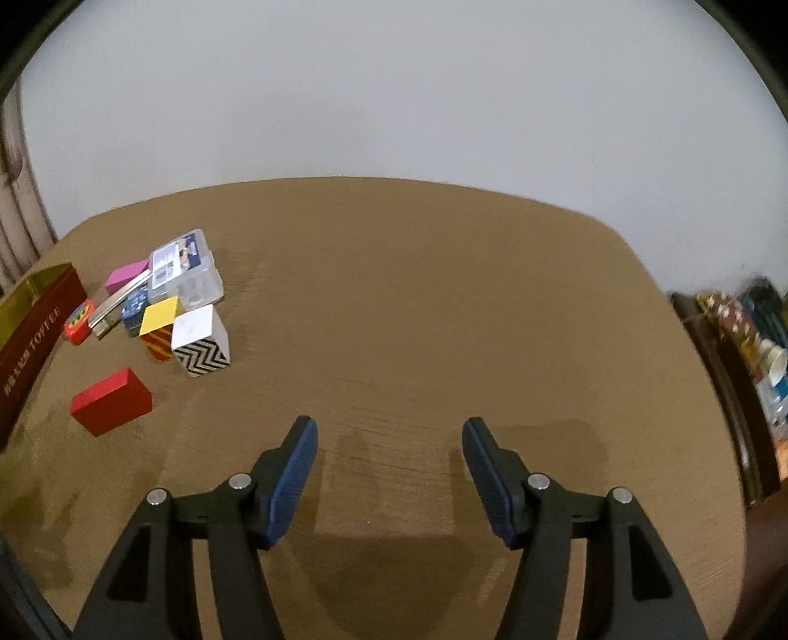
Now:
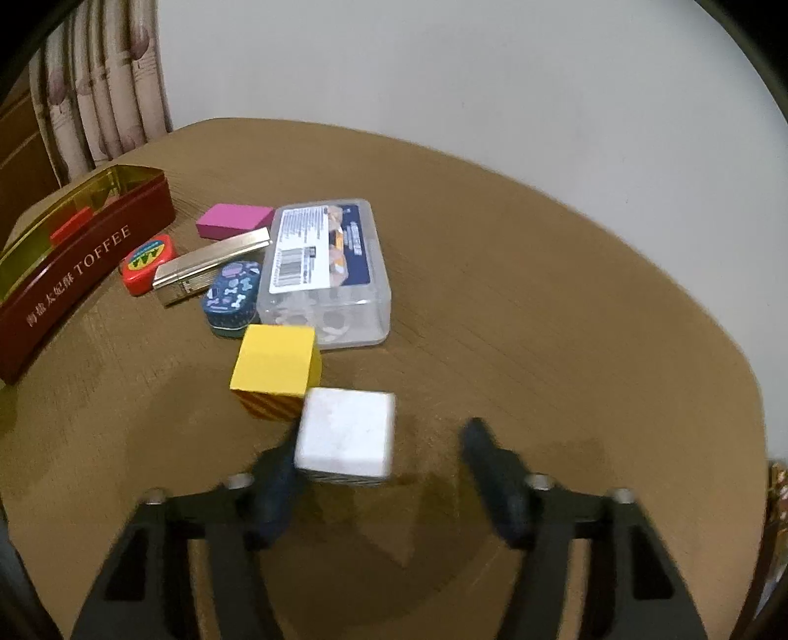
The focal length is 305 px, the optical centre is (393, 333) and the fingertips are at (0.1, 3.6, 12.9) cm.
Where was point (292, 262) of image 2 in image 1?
[161, 273]
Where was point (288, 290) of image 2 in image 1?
[161, 284]
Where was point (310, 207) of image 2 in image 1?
[167, 245]
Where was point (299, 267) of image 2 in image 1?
[165, 273]
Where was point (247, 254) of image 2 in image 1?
[140, 285]
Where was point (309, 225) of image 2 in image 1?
[168, 253]
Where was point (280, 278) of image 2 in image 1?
[156, 282]
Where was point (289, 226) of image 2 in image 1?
[157, 259]
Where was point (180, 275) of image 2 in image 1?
[104, 313]
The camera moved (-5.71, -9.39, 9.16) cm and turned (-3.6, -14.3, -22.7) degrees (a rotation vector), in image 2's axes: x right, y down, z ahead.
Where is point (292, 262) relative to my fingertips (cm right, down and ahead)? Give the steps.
Match in image 1: (161, 273)
Lens distortion: too large to triangulate
Depth by eye ≈ 14.8 cm
Right of the camera ≈ -5.2 cm
Down from the camera ≈ -3.7 cm
Offset = (right, down, depth) - fingertips = (-5.2, -3.7, 14.8) - (0.1, 3.6, 12.9) = (-5.3, -7.3, 1.9) cm
Between the fingers? no
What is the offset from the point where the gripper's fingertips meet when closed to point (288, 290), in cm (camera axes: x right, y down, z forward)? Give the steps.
Match in image 1: (161, 284)
Lens distortion: too large to triangulate
Depth by eye ≈ 13.7 cm
Right of the camera ≈ -4.9 cm
Down from the camera ≈ -2.0 cm
Offset = (right, down, depth) - fingertips = (-4.9, -2.0, 13.7) - (0.1, 3.6, 12.9) = (-5.0, -5.6, 0.8) cm
Between the fingers? no
